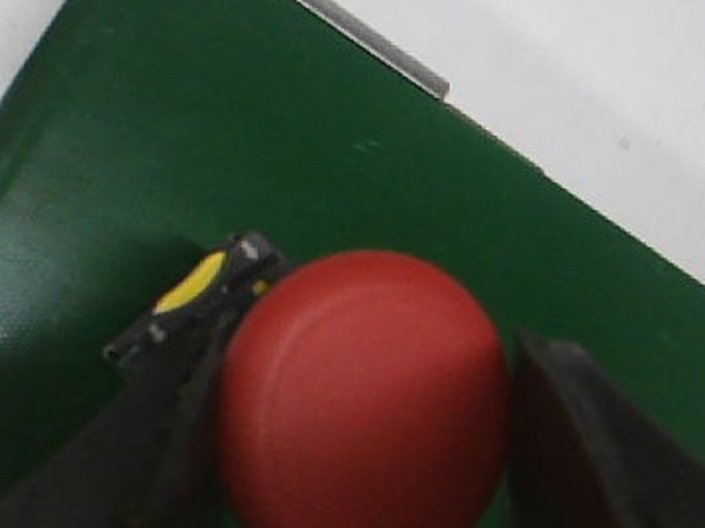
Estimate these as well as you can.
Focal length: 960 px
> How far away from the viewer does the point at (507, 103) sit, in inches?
12.2
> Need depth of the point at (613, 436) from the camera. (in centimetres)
9.7
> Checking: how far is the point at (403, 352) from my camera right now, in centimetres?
11.8
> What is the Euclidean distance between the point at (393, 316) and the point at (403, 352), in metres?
0.004
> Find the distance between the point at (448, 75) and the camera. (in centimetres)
30.1
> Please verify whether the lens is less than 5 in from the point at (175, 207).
No.
